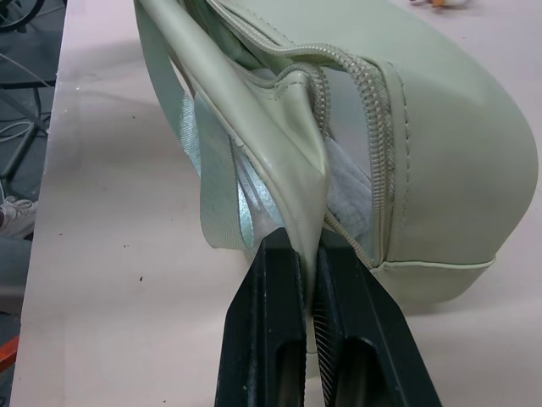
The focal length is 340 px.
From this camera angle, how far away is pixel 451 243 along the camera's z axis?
10.7 centimetres

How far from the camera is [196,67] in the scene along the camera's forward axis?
0.322 feet

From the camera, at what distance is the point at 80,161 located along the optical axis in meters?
0.275

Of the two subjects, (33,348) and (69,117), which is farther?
(69,117)

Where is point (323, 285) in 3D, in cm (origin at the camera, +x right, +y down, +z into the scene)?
(1.2, 1.7, 7.0)

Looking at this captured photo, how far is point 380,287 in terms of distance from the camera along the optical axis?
0.227ft

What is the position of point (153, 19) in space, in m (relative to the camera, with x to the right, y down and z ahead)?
(-0.038, -0.063, 0.114)

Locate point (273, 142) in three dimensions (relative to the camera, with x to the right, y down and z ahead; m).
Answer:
(0.002, -0.016, 0.086)

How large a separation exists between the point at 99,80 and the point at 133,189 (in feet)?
0.543

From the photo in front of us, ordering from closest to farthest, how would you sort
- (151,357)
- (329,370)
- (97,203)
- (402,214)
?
(329,370), (402,214), (151,357), (97,203)

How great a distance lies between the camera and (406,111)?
0.081m

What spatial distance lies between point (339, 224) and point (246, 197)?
0.152 feet

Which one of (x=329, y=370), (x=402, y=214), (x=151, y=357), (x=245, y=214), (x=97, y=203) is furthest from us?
(x=97, y=203)

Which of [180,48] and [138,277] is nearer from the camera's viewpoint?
[180,48]

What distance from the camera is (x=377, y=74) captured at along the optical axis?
8.0 cm

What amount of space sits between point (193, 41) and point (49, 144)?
24.7cm

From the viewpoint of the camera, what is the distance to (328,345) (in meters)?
0.067

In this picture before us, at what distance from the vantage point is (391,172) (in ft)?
0.284

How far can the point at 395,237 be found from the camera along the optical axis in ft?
0.331

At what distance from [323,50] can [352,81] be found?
0.039ft

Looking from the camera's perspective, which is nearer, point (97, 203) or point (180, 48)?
point (180, 48)

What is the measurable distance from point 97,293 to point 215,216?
103 millimetres
